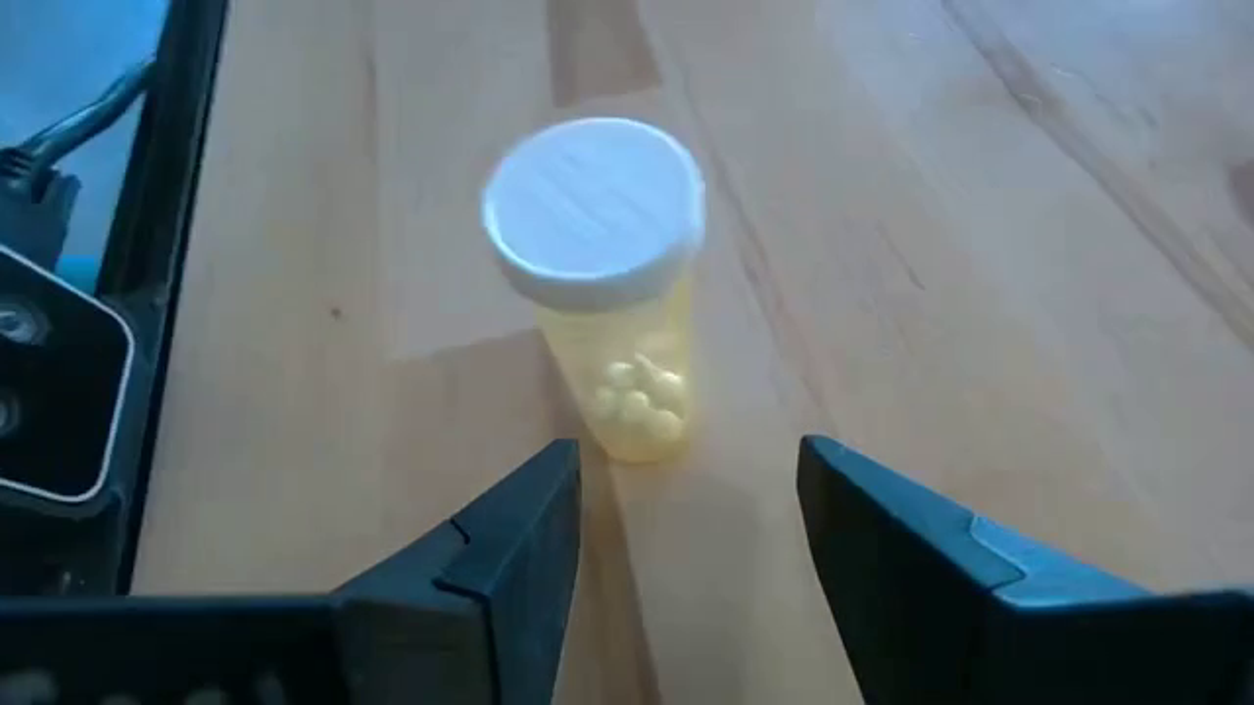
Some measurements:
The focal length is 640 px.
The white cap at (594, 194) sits 7 cm from the camera.
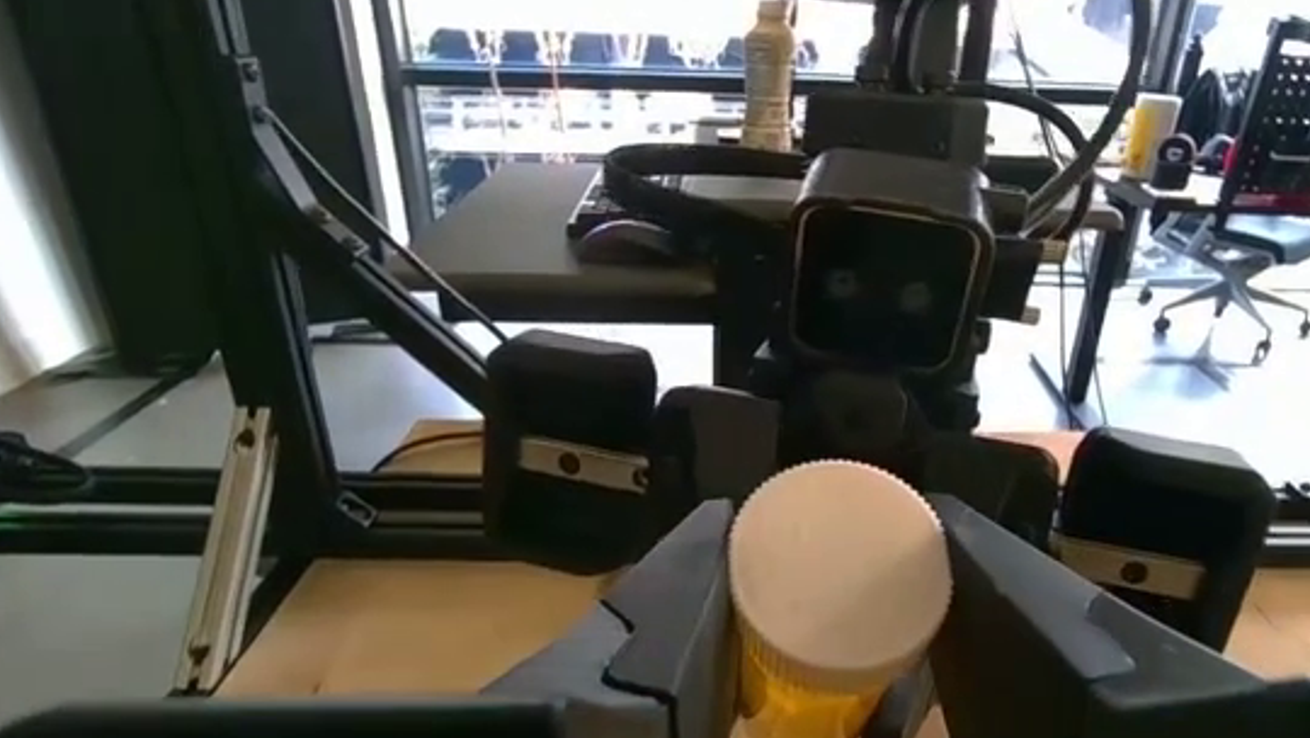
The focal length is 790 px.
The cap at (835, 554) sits 9 cm from the camera.
